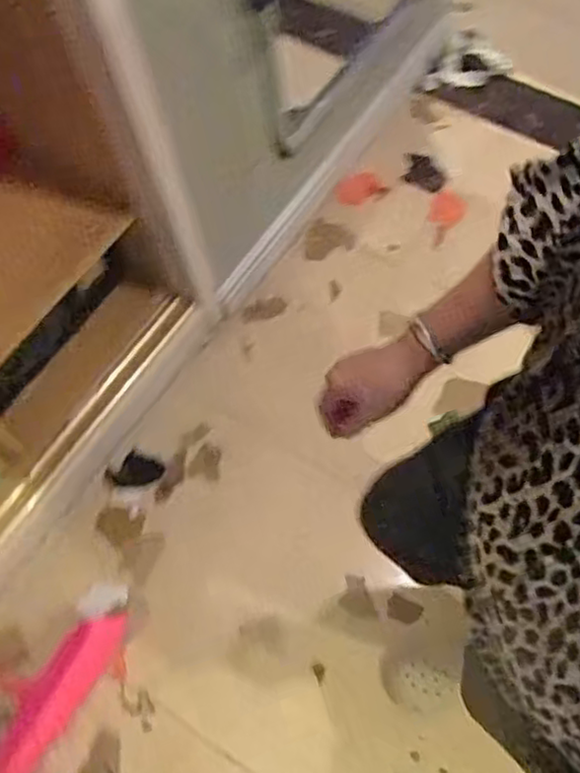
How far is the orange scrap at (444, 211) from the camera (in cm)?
176.0
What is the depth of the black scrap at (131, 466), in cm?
145.5
